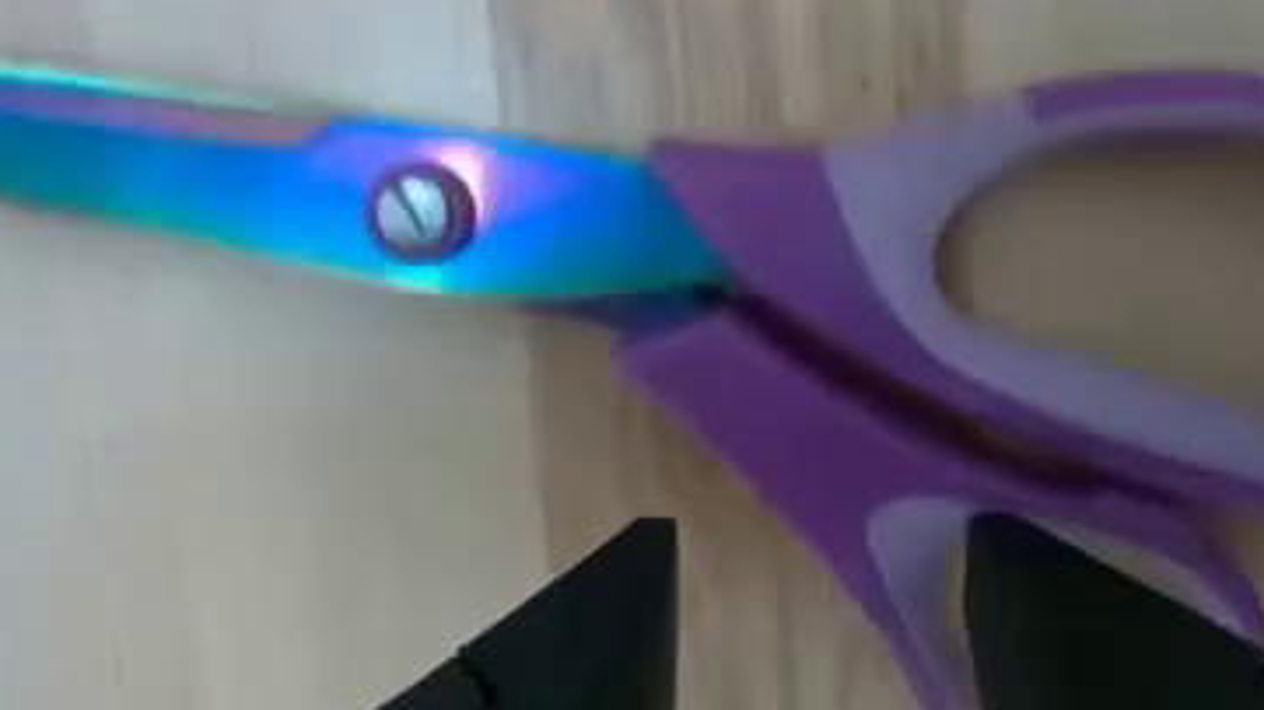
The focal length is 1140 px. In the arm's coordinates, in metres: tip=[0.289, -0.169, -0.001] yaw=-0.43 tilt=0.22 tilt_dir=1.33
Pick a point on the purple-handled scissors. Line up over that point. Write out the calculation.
Purple-handled scissors: at (758, 299)
Going straight down, the gripper lands at: (834, 572)
Error right in the picture ≈ -0.008 m
Error up in the picture ≈ 0.026 m
Picture right, in the arm's axes = (cos(yaw), sin(yaw)) = (cos(-0.43), sin(-0.43)) = (0.909, -0.417)
Picture up, in the arm's axes = (-sin(yaw), cos(yaw)) = (0.417, 0.909)
Move = error right × picture right + error up × picture up = -0.008 × (0.909, -0.417) + 0.026 × (0.417, 0.909) = (0.004, 0.027) m
Goal = tip + move = (0.289, -0.169) + (0.004, 0.027) = (0.293, -0.142) m
Distance to move = √(0.004² + 0.027²) = 0.027 m
Lined up before moving (within 0.02 m)? 0.027 ≥ 0.02, so no
